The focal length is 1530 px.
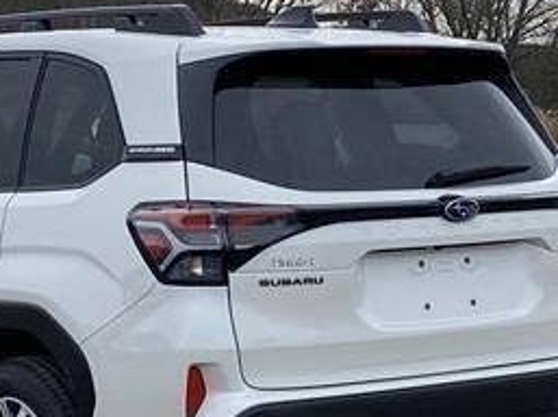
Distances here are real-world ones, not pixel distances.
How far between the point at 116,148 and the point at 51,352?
0.66 metres

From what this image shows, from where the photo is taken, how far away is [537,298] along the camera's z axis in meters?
4.83

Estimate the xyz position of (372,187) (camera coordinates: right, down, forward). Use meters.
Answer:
(0.27, -0.06, 4.50)

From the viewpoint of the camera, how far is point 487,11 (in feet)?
173

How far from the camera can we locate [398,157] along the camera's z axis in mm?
4652

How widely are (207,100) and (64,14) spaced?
36.9 inches

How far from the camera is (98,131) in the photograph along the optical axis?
462cm

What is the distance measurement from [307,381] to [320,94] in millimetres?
894

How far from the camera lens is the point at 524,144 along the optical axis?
5030mm

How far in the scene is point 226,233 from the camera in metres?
4.21

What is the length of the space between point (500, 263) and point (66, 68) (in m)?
1.48

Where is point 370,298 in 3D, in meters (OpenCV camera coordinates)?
(0.26, 0.26, 4.43)

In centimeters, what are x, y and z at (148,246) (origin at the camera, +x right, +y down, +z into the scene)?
(-36, 10, 426)

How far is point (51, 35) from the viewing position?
498cm

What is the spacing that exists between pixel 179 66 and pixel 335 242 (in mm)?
702

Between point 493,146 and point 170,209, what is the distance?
1.20 meters

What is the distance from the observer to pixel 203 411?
13.8 ft

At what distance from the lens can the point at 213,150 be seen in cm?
436
